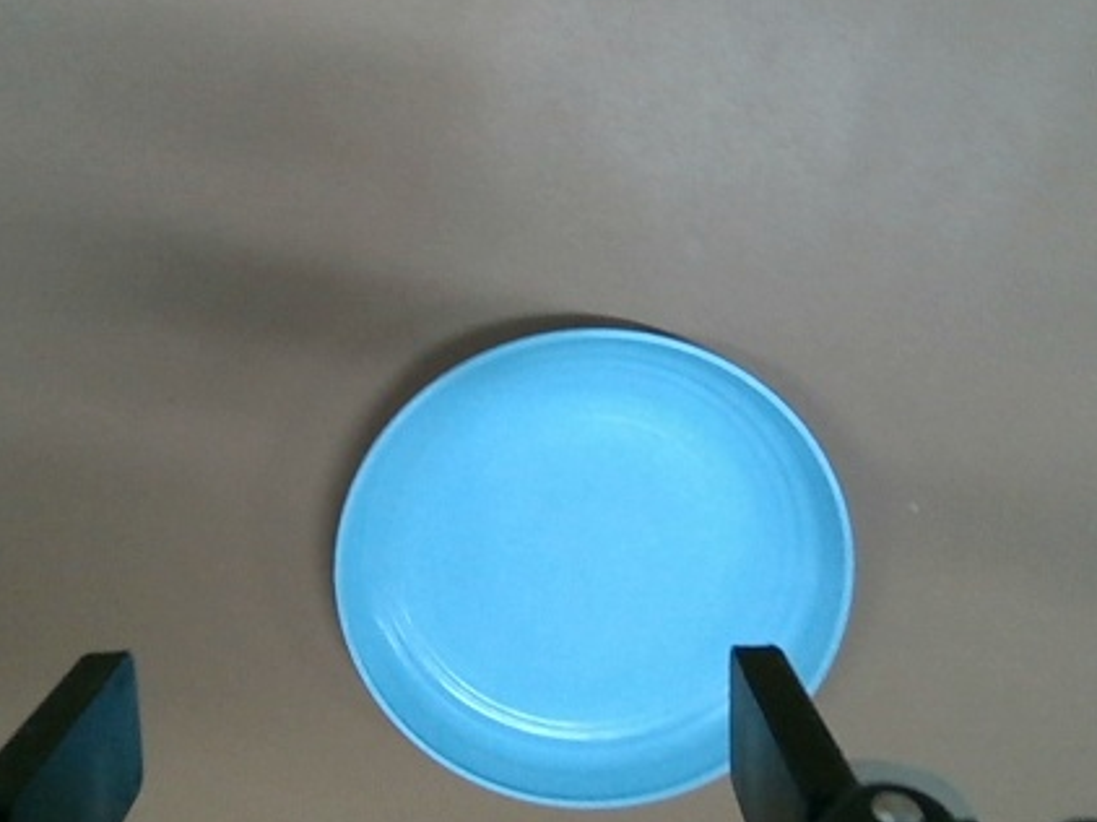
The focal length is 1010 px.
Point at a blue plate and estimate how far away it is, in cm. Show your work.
Pixel: (591, 511)
Opposite edges: (405, 734), (775, 395)
Apparent size = √((775 - 405)² + (734 - 395)²) = 502 px
True size ≈ 19.7 cm
Distance = focal length · true size / apparent size = 1010 · 19.7 / 502 = 39.6 cm
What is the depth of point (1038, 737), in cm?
42.3
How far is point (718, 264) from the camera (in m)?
0.39
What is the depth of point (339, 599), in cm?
38.3
